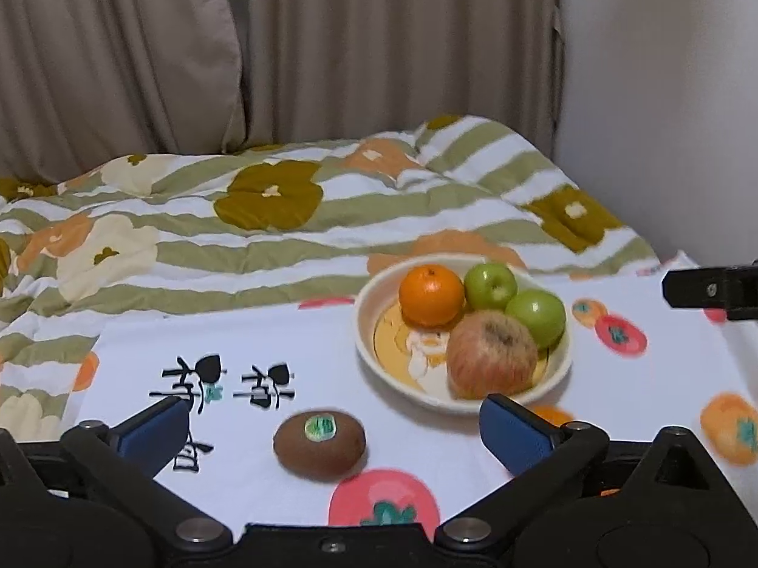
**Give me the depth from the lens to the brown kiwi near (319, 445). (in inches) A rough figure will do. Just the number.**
12

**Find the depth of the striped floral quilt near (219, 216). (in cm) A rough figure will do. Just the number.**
101

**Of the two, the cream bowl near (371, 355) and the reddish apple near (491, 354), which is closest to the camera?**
reddish apple

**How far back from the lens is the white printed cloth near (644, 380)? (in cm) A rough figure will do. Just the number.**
35

